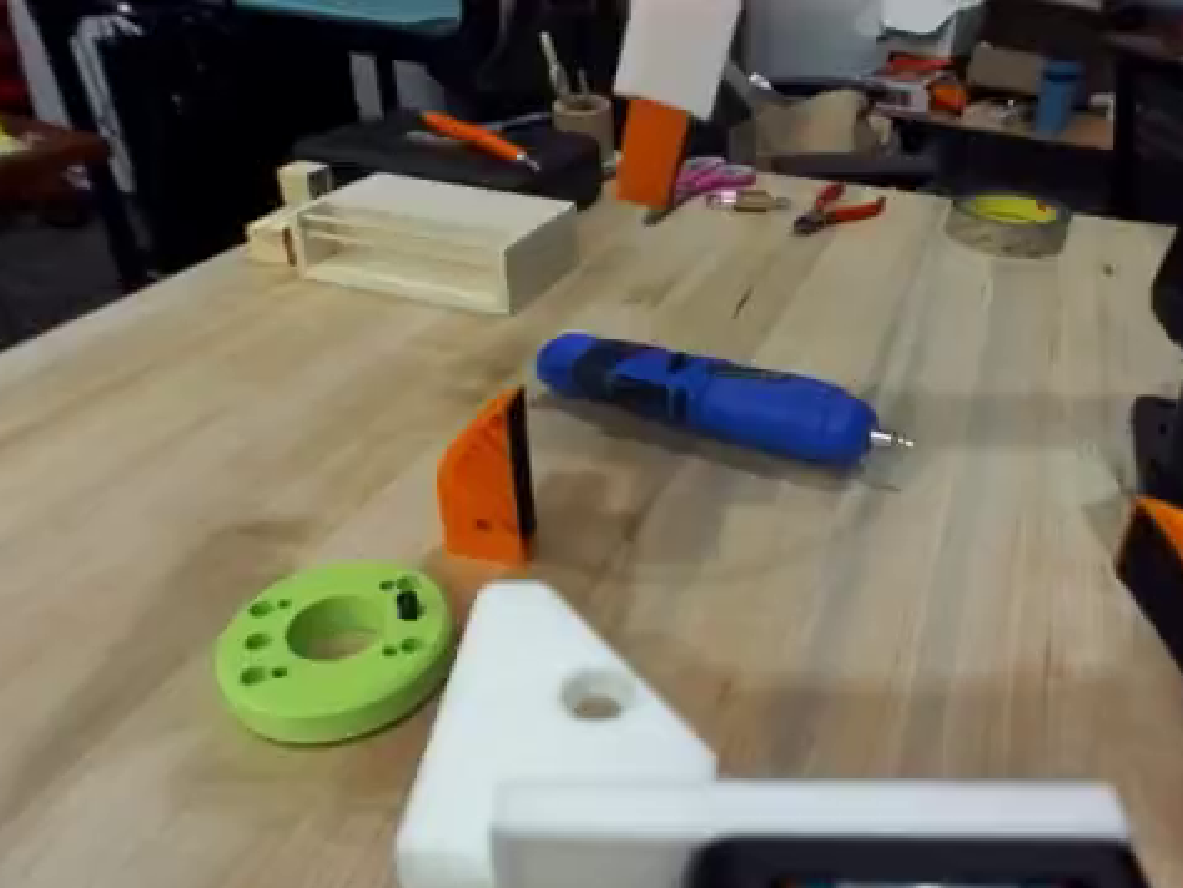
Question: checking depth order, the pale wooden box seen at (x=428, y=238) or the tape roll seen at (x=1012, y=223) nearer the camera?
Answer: pale wooden box

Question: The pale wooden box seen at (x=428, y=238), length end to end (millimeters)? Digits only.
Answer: 216

